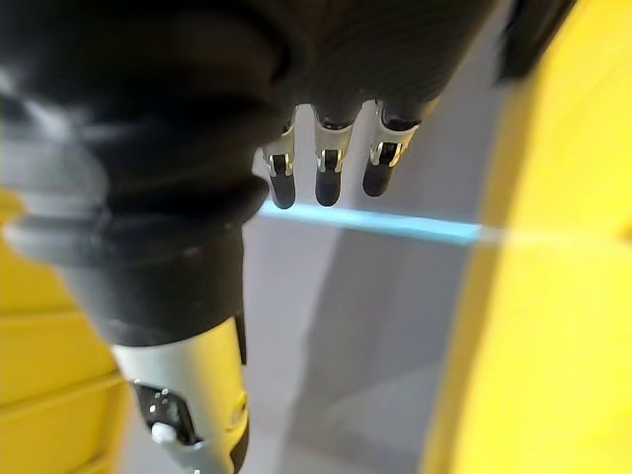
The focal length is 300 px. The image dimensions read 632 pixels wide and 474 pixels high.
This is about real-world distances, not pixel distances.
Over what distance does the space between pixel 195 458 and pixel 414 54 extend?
0.139 metres

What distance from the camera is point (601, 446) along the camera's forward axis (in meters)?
0.133

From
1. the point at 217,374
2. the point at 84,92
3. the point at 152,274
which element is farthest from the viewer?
the point at 217,374

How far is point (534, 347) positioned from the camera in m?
0.204

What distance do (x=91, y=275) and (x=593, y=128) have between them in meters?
0.289

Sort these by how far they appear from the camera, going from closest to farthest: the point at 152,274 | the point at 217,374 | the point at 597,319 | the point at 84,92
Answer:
the point at 84,92, the point at 152,274, the point at 217,374, the point at 597,319

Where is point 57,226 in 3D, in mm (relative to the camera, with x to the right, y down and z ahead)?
(-49, -4, 58)

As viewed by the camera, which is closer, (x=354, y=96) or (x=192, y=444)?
(x=354, y=96)

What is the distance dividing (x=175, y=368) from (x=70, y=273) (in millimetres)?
43

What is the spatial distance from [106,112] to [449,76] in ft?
0.255

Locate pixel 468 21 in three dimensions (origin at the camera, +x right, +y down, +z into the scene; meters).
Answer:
(0.032, -0.045, 0.058)

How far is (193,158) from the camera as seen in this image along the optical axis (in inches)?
2.16

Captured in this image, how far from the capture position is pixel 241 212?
6.8 centimetres

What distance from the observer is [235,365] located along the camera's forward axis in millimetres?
100

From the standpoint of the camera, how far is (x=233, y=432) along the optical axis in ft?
0.345

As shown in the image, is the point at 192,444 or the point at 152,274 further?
the point at 192,444

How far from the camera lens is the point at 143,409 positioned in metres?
0.092

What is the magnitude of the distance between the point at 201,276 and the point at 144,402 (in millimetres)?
49

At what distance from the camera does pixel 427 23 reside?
0.059 metres

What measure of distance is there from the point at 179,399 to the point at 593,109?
11.75 inches

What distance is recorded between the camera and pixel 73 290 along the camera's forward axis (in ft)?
0.210

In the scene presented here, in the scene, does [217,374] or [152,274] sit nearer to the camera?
[152,274]

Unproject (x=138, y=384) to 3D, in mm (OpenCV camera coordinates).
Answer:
(-51, 41, 90)
